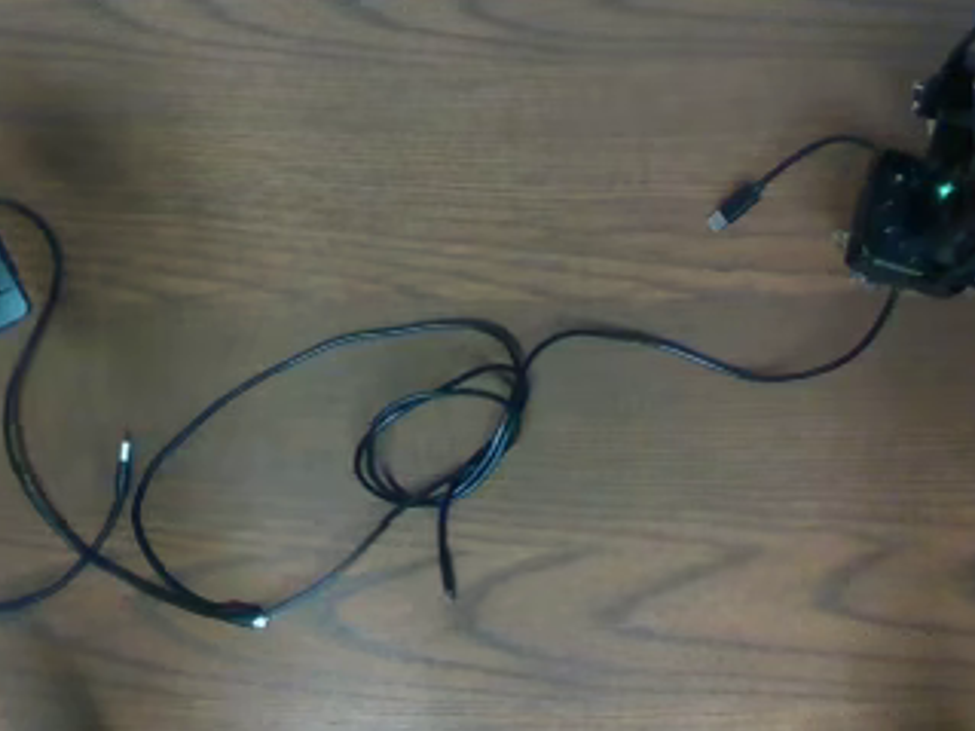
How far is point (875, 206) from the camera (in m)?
0.80
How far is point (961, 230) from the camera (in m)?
0.75
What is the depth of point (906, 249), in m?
0.79
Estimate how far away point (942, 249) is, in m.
0.77
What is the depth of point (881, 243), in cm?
79.2
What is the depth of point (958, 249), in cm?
76.2
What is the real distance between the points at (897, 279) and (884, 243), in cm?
3.0
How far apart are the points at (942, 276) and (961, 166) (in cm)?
6.8
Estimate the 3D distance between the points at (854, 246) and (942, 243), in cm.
4.9
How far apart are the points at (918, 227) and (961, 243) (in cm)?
3.2
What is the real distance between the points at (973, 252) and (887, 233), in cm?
5.1
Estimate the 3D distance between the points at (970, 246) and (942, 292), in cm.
6.6
